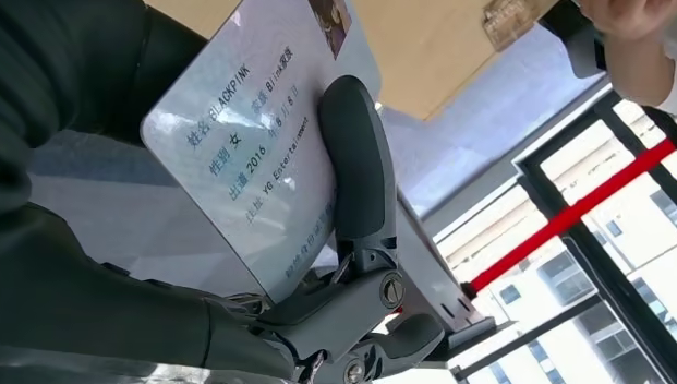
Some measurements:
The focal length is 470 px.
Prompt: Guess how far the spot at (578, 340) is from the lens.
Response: about 3390 millimeters

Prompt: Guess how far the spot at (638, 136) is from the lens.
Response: about 3405 millimeters

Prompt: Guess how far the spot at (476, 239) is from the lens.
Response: about 4008 millimeters

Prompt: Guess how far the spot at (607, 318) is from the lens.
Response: about 3292 millimeters

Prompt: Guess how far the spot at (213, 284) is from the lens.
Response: about 2762 millimeters

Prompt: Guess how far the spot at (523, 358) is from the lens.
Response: about 3618 millimeters

